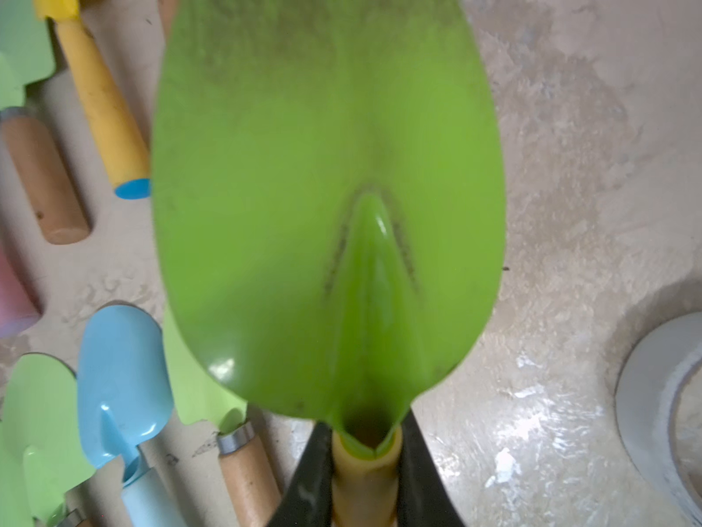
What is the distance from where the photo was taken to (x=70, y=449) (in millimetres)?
206

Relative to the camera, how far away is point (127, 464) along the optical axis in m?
0.185

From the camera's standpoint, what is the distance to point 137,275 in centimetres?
20.6

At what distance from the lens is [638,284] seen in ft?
0.466

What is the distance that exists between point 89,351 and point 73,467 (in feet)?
0.230

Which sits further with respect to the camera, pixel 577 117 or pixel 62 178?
pixel 62 178

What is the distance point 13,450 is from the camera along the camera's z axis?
0.222 m

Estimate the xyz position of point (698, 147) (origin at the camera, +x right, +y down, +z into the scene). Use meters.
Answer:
(0.172, -0.053, 0.138)

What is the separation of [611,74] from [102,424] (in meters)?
0.339

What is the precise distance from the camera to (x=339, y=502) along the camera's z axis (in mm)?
74

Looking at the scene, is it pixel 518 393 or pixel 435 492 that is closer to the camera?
pixel 435 492

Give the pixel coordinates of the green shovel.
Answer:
(329, 228)

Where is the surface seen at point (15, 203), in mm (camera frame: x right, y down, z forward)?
(-250, -41, 230)

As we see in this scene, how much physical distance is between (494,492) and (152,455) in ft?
0.699

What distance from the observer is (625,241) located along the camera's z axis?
0.472 feet

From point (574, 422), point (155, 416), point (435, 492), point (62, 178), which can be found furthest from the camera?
point (62, 178)

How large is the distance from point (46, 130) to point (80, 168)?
1.14 inches

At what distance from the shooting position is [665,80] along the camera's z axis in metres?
0.142
